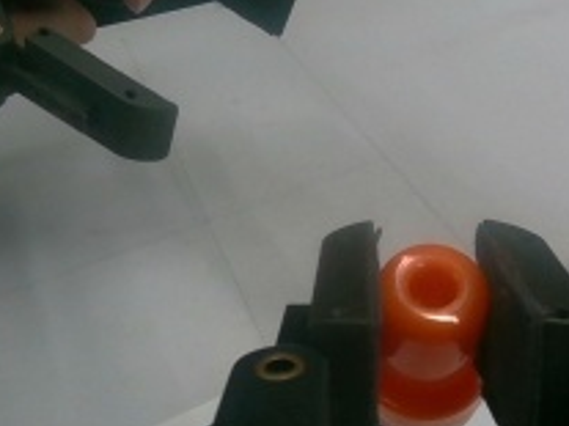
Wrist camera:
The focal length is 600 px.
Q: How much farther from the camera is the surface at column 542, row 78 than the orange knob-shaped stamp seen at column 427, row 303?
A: Approx. 24.2 centimetres.
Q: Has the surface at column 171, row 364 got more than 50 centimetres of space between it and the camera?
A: No.
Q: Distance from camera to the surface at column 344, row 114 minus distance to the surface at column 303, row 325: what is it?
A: Approx. 25.3 centimetres.
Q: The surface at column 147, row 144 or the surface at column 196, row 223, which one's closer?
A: The surface at column 147, row 144.
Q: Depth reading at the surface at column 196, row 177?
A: Approx. 31.2 centimetres.
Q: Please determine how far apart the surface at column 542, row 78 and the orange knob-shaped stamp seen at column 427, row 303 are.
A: Approx. 28.8 centimetres.
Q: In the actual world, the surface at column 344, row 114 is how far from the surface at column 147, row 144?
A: Approx. 18.8 centimetres.
